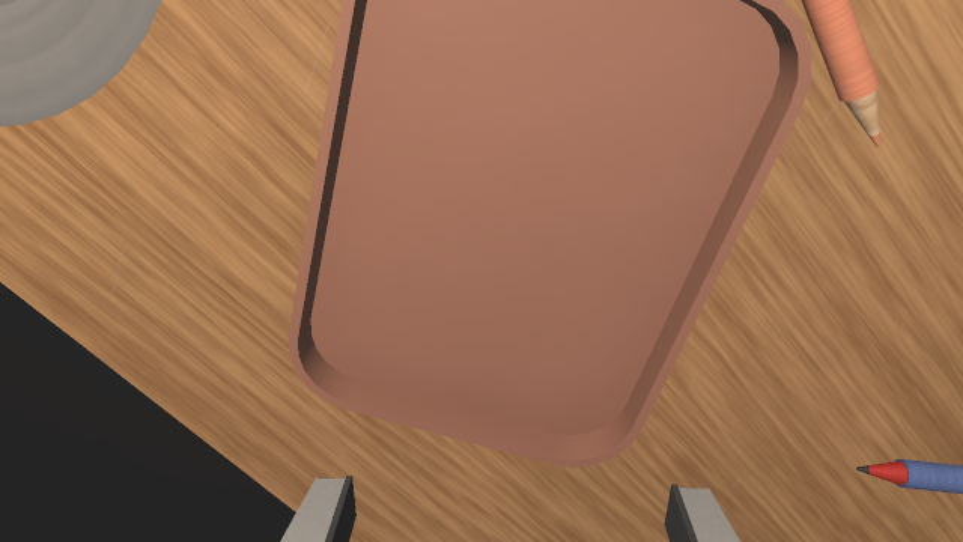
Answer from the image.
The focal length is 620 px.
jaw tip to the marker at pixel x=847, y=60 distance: 23.1 centimetres
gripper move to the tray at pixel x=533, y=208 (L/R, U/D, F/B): right: 1.4 centimetres, up: 0.6 centimetres, forward: 18.6 centimetres
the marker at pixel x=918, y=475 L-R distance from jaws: right: 23.0 centimetres
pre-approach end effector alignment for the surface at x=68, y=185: left: 22.6 centimetres, up: 1.2 centimetres
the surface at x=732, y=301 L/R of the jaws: right
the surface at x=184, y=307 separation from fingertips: 27.3 centimetres
